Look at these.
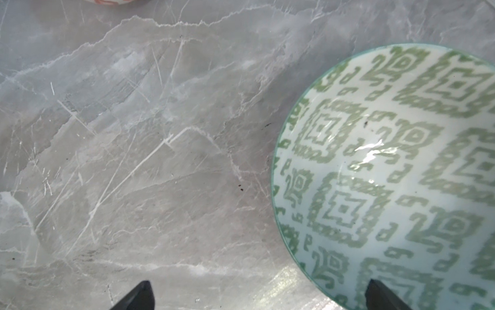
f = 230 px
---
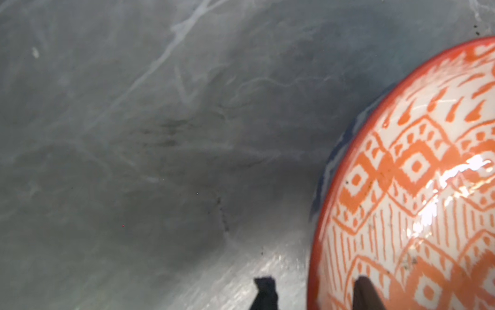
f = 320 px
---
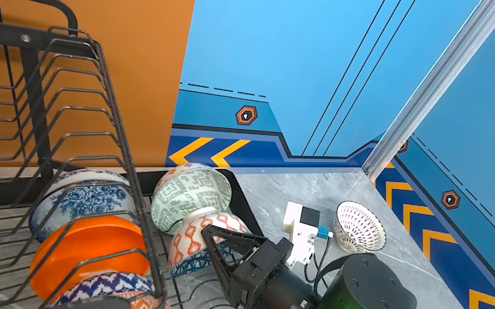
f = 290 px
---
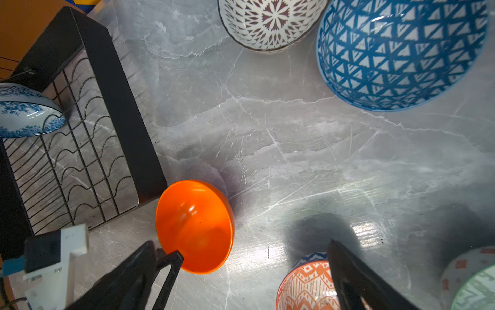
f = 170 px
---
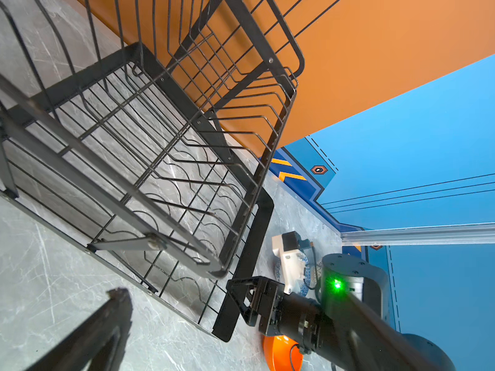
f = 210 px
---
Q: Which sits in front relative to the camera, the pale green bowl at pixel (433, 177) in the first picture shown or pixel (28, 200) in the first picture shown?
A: pale green bowl at pixel (433, 177) in the first picture shown
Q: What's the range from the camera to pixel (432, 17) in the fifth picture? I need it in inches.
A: 12
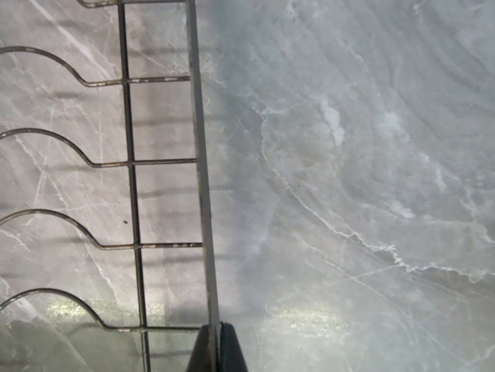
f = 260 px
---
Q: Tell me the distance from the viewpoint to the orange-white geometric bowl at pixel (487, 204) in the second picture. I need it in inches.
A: 4
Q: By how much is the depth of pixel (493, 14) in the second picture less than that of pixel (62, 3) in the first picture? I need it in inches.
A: 4
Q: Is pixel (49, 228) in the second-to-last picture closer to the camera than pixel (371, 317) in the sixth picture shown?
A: No
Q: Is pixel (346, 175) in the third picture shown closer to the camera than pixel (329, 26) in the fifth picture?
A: No
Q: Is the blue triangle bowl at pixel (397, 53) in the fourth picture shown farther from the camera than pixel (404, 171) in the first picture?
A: Yes
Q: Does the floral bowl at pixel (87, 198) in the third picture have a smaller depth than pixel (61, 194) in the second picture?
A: No
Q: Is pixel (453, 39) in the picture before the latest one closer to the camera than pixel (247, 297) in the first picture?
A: No
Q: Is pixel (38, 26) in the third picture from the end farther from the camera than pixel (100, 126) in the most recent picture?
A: Yes
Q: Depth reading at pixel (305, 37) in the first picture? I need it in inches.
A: 7
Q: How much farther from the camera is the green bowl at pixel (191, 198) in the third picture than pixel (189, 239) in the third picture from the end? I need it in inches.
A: 7
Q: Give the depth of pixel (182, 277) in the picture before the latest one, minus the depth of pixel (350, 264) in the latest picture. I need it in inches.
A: 9
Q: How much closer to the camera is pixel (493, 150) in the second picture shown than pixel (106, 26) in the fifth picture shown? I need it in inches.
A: 11
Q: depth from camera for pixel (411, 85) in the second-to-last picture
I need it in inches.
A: 15
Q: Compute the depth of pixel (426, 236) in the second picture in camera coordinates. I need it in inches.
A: 5
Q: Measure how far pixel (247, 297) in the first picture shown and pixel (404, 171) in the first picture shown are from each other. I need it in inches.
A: 5
